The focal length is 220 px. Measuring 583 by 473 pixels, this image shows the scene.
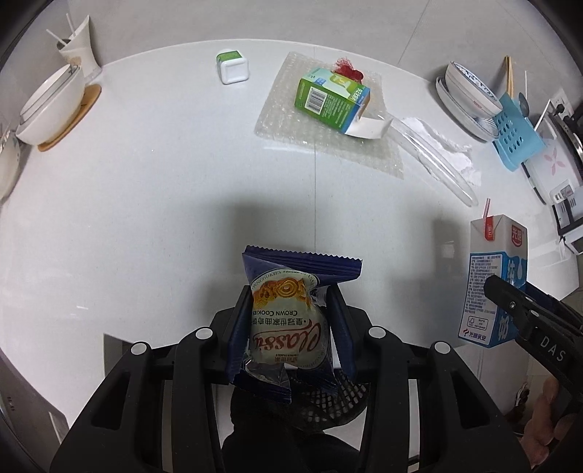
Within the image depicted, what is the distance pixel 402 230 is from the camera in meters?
0.217

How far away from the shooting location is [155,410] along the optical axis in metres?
0.048

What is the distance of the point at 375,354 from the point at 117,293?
21.7 centimetres

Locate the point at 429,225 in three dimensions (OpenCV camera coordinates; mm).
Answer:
(163, -17, 225)

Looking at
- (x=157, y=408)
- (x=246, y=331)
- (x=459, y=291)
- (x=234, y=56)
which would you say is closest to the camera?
(x=157, y=408)

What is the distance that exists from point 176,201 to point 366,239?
189mm

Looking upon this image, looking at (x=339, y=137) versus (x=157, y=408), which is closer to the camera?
(x=157, y=408)

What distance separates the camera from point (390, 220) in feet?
0.718

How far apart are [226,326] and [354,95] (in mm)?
247

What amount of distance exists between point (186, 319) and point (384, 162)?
0.268m

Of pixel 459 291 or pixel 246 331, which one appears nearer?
pixel 246 331

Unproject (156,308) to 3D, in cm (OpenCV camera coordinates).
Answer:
(-11.7, 6.1, 16.6)

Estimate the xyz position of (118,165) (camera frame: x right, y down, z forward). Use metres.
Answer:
(-0.207, -0.090, 0.204)

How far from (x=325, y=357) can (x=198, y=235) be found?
0.493 ft

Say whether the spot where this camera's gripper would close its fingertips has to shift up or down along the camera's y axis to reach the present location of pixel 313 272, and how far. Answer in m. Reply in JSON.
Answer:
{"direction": "up", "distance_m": 0.019}

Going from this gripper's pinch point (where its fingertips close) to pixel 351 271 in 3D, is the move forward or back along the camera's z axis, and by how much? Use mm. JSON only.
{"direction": "back", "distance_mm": 22}

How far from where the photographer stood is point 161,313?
16.6cm

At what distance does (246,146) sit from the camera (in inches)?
8.91

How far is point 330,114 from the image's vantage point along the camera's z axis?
227 mm

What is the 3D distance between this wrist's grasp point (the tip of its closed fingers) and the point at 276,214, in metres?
0.095

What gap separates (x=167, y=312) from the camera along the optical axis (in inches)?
6.58

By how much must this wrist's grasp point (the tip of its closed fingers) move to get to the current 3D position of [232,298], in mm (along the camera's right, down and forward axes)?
(-47, 14, 48)

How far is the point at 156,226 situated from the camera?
18.8 centimetres

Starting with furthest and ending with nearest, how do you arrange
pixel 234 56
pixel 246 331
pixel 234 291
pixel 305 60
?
pixel 305 60 > pixel 234 56 > pixel 234 291 > pixel 246 331

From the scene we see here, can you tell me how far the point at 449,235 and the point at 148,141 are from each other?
38.7 cm

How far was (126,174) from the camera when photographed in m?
0.201

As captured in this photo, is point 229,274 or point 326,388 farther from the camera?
point 229,274
